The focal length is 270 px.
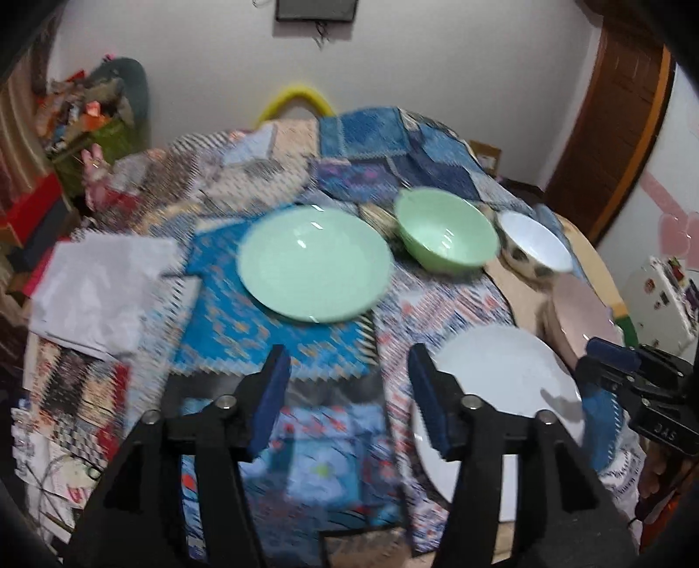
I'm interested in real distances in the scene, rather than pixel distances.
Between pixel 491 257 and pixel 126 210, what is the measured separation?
2.960 ft

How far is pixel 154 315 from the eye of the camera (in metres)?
0.283

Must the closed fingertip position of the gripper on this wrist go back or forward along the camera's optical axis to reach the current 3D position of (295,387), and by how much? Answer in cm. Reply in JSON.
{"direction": "forward", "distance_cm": 9.4}

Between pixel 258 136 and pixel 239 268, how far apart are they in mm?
594

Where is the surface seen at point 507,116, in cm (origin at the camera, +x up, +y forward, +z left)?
(118.8, 140.4, -112.3)

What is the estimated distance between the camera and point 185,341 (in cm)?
25.0

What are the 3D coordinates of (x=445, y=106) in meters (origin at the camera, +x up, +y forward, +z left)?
(1.104, 1.355, -0.597)

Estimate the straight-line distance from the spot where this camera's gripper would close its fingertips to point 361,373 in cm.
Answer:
12.1

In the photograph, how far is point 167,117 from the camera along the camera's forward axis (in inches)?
42.02

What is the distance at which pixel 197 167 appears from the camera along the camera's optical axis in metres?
0.720

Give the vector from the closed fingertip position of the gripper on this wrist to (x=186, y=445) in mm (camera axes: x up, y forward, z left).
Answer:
(-13, -73, 48)

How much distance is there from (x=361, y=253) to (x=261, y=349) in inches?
6.94

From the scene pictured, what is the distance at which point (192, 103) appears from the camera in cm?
106.5

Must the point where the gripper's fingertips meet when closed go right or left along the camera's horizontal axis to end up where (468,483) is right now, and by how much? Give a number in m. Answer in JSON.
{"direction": "right", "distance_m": 0.027}

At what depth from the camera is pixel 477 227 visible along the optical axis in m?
0.348

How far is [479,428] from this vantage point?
60mm

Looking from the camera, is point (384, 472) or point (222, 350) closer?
point (384, 472)

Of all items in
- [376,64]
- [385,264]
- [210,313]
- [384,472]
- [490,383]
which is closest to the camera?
[384,472]

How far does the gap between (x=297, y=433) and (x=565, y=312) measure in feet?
1.222

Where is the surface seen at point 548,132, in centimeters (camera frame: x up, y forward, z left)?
(122.9, 149.1, -162.0)

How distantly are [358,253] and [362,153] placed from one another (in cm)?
45.9

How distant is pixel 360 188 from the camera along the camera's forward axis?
462 mm

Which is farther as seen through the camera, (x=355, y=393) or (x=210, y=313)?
(x=210, y=313)

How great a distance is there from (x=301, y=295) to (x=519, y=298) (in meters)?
0.279

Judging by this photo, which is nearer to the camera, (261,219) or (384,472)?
(384,472)

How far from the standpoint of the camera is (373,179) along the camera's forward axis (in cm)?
48.5

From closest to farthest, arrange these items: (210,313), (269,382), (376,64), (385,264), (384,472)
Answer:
(269,382) < (384,472) < (210,313) < (385,264) < (376,64)
